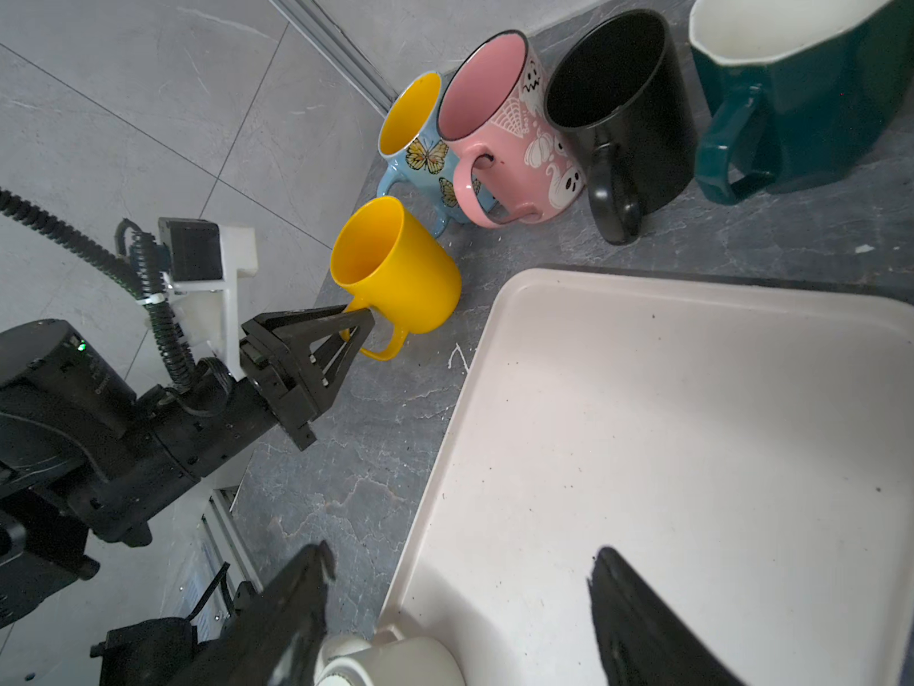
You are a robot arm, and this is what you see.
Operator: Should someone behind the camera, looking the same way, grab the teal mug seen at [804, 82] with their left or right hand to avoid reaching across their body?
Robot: Right
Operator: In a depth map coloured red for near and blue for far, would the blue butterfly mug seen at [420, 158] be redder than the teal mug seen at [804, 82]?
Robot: No
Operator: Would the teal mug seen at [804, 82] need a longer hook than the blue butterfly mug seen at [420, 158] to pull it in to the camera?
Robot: No
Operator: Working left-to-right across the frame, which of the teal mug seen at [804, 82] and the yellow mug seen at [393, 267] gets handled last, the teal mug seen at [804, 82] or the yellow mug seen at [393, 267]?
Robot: The teal mug
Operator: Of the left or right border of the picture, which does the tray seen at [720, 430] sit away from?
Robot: Left
